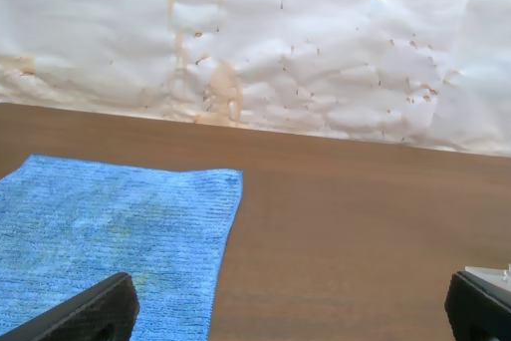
Along the gripper's forward direction, how far do the fingertips have left to the blue cloth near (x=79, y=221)? Report lengths in millimetres. Roughly is fine.
201 millimetres.

Could you tell me how far to the left or right the blue cloth is from the fingers? Report lengths in millimetres. Roughly is fine.
234 millimetres to the left.

